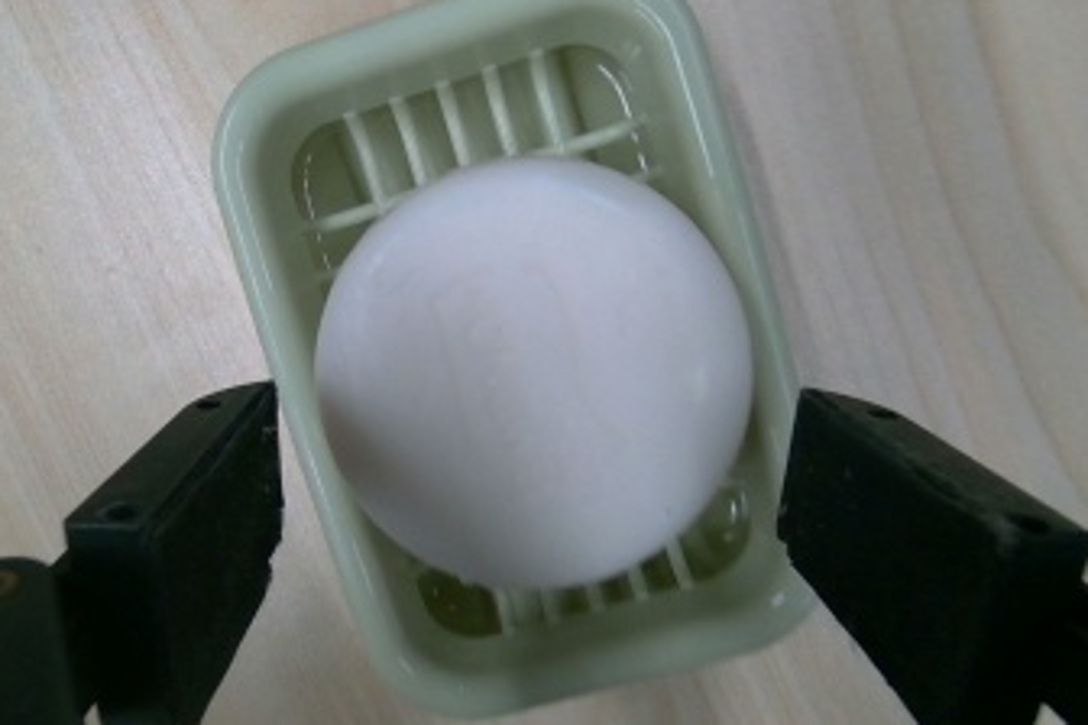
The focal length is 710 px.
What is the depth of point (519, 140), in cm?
13.6
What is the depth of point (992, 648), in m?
0.063
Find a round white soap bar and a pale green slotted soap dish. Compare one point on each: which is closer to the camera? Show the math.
Round white soap bar: at (535, 377), depth: about 9.8 cm
Pale green slotted soap dish: at (522, 69), depth: about 13.3 cm
Comparison: 9.8 < 13.3
Closer: round white soap bar
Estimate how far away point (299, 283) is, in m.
0.122
